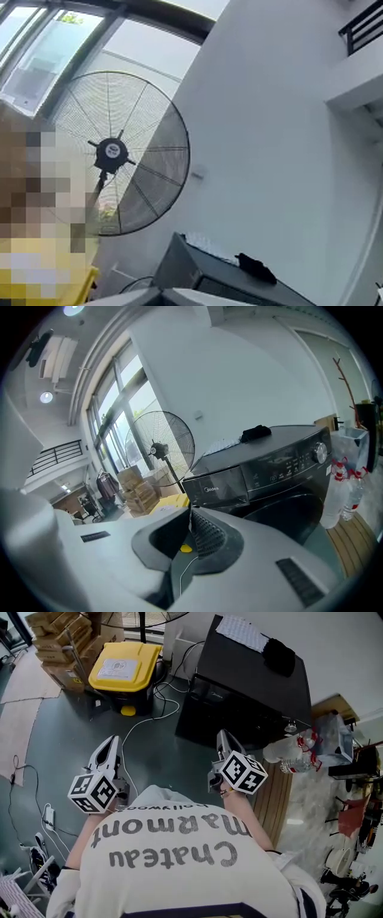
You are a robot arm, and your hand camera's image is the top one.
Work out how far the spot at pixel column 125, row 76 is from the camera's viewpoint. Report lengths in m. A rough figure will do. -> The camera is 0.88m from the spot at pixel column 125, row 76.
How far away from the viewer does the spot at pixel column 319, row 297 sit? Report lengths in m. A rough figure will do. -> That's 1.24m.
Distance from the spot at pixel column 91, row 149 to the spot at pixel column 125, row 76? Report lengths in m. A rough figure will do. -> Just about 0.39m.
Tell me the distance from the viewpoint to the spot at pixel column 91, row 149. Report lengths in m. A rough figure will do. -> Looks like 0.80m.
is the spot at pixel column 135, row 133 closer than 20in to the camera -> no
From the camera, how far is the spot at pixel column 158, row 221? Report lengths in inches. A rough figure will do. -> Its depth is about 43in.
